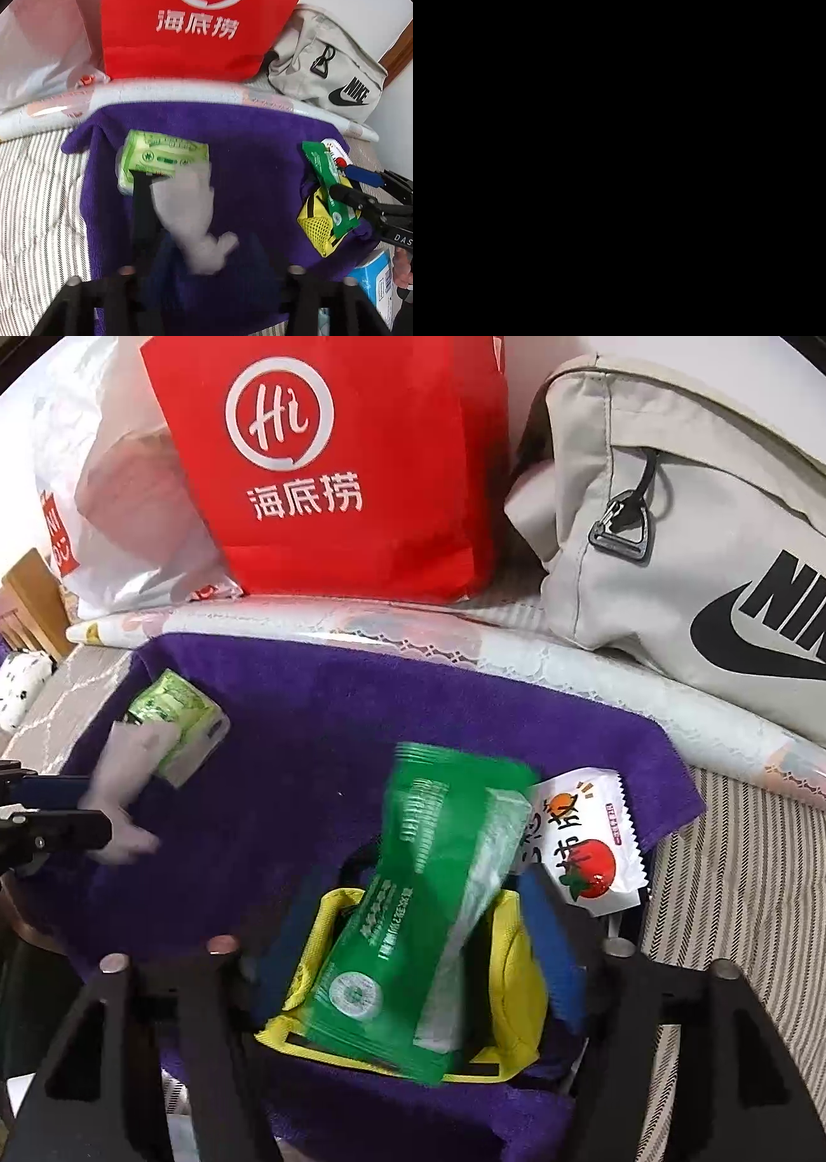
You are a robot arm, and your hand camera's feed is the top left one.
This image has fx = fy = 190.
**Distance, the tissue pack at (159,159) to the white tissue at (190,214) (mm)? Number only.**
53

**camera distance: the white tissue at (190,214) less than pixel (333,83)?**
Yes

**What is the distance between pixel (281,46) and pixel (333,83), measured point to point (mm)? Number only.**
109

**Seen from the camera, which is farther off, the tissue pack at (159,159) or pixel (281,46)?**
pixel (281,46)

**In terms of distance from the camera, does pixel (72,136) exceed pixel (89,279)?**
Yes

